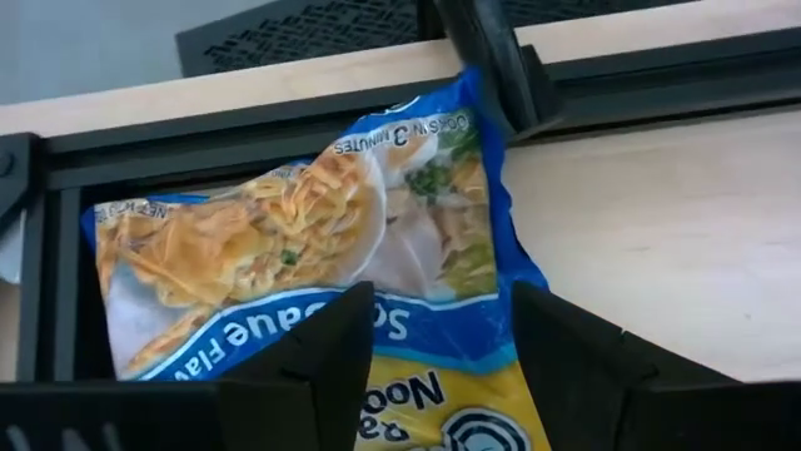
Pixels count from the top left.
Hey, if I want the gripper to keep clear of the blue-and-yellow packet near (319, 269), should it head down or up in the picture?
down

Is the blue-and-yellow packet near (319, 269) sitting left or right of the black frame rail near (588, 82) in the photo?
left

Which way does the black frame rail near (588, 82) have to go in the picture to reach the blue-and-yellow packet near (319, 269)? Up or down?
down

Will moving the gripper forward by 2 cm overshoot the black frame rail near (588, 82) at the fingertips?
No

